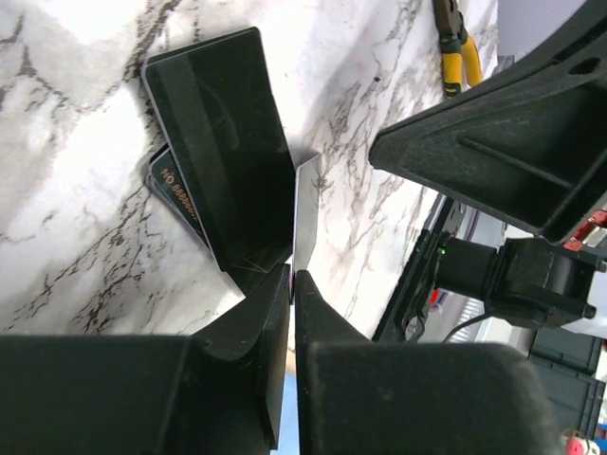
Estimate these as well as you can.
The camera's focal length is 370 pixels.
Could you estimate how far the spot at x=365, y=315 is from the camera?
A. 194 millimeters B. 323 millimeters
B
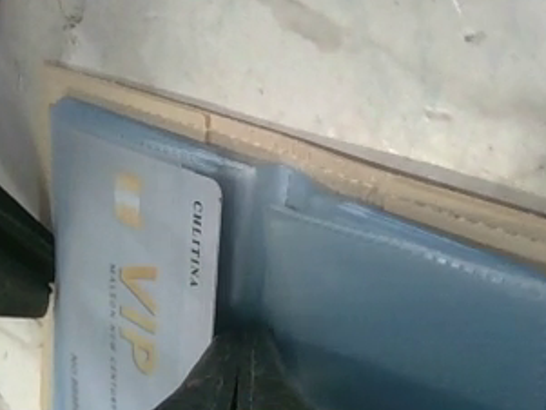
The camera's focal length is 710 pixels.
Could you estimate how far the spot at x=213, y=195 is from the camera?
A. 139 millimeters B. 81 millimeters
A
